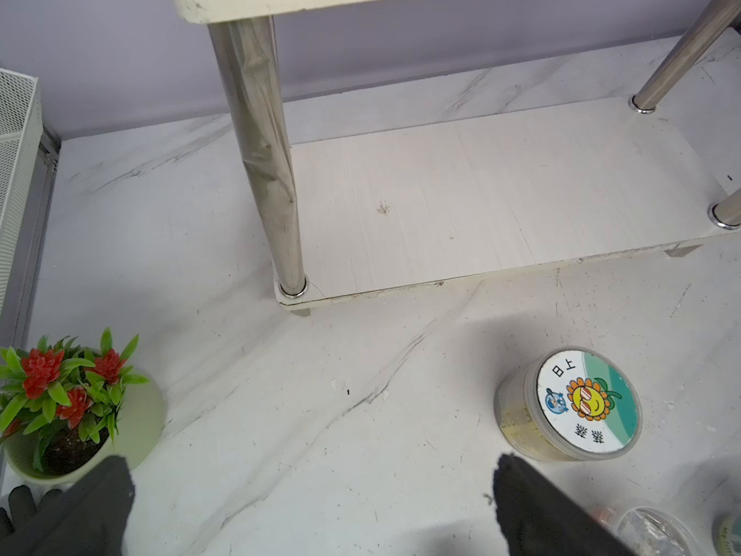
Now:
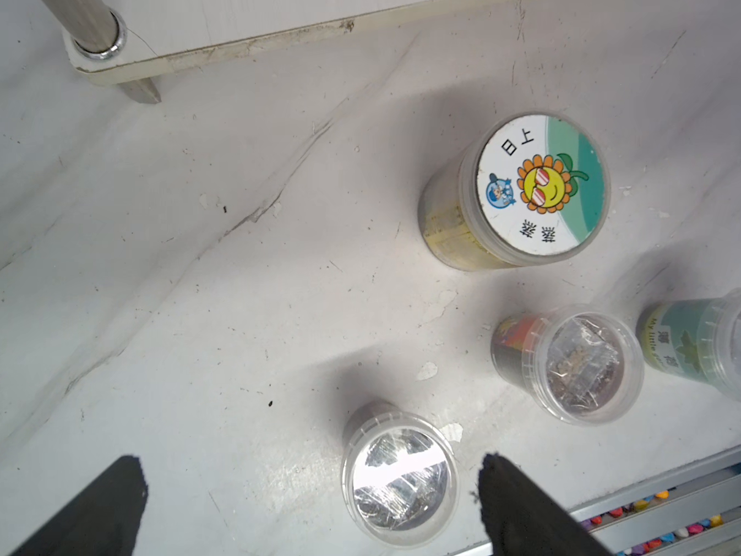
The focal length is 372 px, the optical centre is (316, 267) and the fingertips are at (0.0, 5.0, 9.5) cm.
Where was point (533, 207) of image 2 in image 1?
[582, 415]
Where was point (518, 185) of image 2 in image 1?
[569, 398]
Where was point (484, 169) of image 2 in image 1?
[542, 385]
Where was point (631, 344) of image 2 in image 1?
[695, 544]
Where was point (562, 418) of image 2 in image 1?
out of view
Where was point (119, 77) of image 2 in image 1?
[298, 307]
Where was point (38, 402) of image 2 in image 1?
[200, 532]
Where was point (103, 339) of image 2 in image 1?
[253, 485]
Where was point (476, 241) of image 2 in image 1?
[543, 437]
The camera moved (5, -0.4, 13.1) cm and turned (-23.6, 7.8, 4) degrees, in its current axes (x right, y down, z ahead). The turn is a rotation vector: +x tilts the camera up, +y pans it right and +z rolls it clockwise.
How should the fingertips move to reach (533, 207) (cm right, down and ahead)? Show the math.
Match in image 1: (582, 415)
Lens distortion: small, but non-square pixels can throw off triangulation
Estimated depth ~ 20.6 cm
Right of the camera ~ 12.1 cm
Down from the camera ~ -3.1 cm
From the fingertips = (right, down, depth) - fingertips = (12.1, -3.1, 20.6) - (0.0, 5.0, 9.5) = (12.1, -8.1, 11.1) cm
Is that point where the fingertips would close? no
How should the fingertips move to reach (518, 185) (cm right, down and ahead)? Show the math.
Match in image 1: (569, 398)
Lens distortion: small, but non-square pixels can throw off triangulation
Estimated depth ~ 20.7 cm
Right of the camera ~ 11.3 cm
Down from the camera ~ -4.3 cm
From the fingertips = (right, down, depth) - fingertips = (11.3, -4.3, 20.7) - (0.0, 5.0, 9.5) = (11.3, -9.3, 11.2) cm
Is that point where the fingertips would close? no
